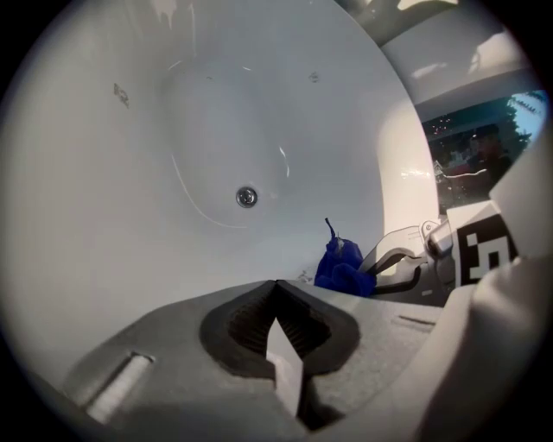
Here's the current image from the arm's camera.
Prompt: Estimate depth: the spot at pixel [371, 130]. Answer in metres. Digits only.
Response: 0.252

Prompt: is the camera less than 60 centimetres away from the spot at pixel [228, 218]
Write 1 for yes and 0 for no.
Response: 1

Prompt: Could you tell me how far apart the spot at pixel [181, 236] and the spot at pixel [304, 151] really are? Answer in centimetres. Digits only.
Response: 46.5

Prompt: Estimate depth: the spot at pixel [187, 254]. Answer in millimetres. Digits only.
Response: 316

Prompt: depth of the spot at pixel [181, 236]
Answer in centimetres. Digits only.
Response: 31.8

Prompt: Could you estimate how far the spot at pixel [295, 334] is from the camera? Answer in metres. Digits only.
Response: 0.080

